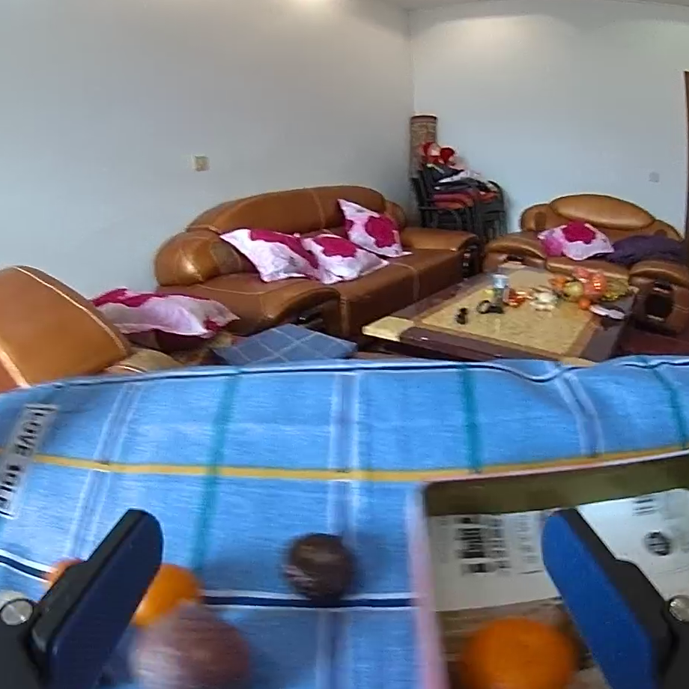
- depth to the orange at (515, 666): 13 cm.
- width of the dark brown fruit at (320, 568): 3 cm.
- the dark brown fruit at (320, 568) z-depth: 21 cm.
